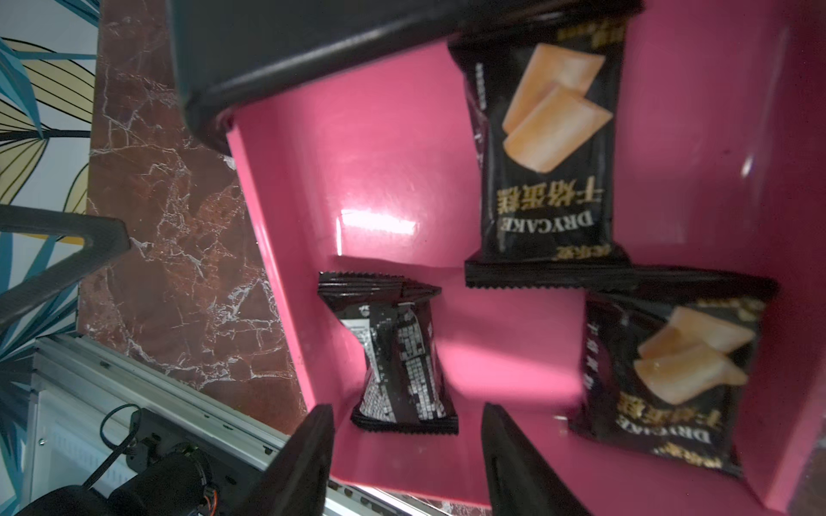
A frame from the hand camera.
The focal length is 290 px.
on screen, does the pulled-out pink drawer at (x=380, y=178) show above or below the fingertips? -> above
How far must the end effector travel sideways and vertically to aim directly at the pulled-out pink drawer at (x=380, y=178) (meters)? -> left 0.011 metres / up 0.060 metres
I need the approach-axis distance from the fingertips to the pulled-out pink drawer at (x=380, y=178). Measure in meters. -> 0.057 metres
